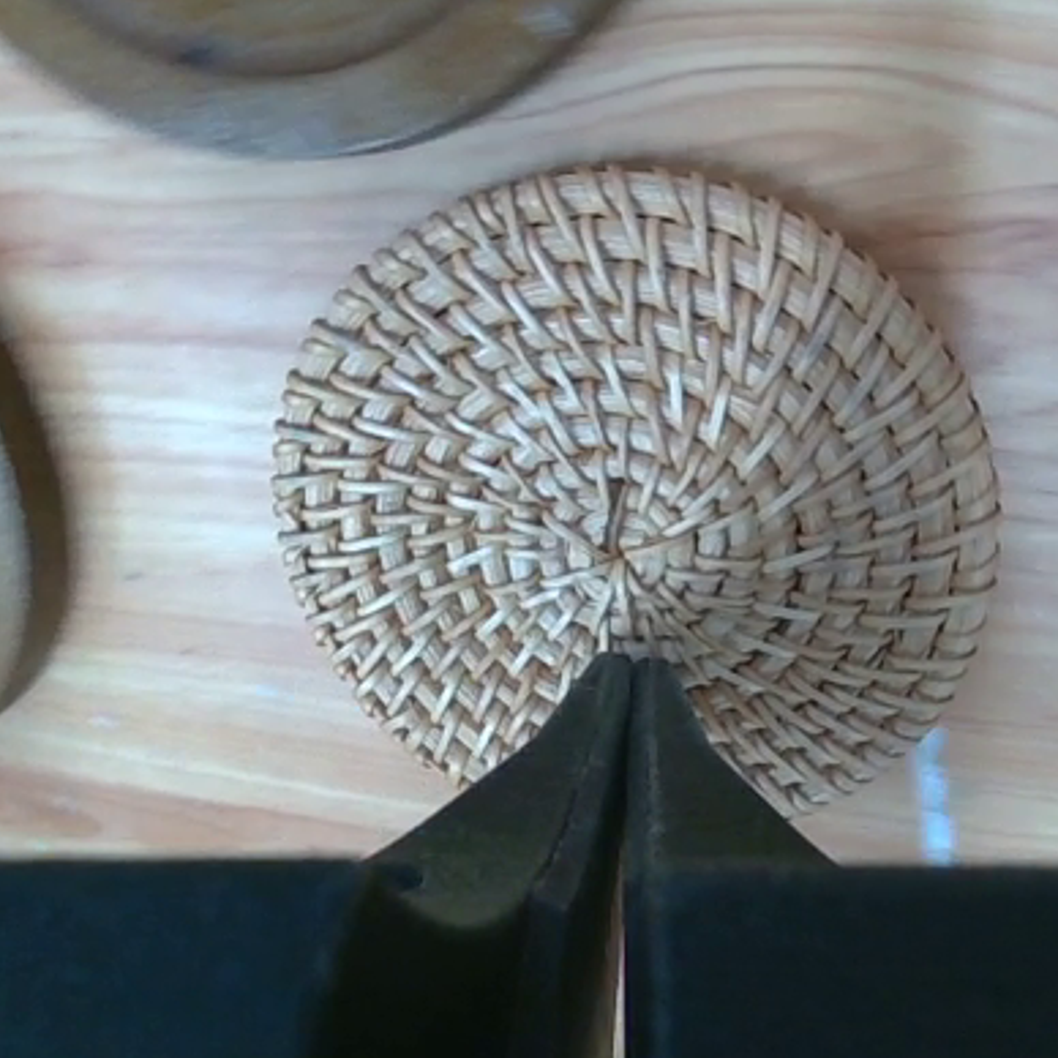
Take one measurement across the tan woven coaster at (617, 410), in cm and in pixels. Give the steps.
True size ≈ 9.6 cm
Opposite edges: (276, 449), (996, 515)
Size in the image = √((996 − 276)² + (515 − 449)²) = 723 px
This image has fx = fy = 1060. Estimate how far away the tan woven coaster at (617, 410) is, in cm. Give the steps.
Depth = focal length × true size / size in the image = 1060 × 9.6 / 723 = 14.1 cm
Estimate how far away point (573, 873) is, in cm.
7.6
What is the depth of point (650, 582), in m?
0.14
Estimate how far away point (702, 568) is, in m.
0.14
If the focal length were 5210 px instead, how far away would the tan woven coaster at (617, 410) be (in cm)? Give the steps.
Depth = focal length × true size / size in the image = 5210 × 9.6 / 723 = 69.2 cm
